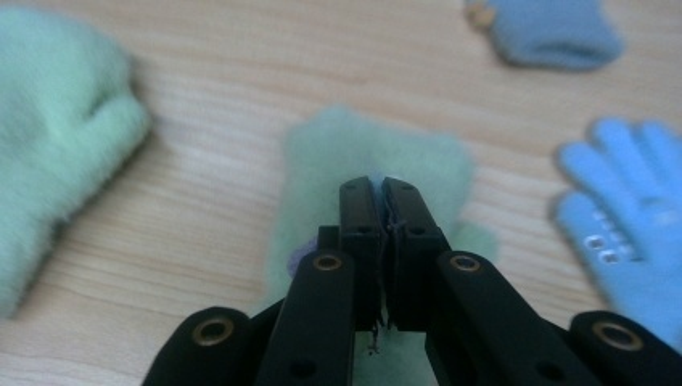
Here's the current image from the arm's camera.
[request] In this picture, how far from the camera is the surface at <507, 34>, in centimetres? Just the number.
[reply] 16.8
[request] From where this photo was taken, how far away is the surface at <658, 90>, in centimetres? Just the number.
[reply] 17.6
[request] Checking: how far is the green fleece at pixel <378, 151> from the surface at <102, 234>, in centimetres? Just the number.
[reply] 10.7
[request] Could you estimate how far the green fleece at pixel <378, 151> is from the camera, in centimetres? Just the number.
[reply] 12.0
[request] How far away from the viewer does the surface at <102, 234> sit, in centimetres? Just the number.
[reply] 13.0
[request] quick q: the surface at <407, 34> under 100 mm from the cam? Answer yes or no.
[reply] No.
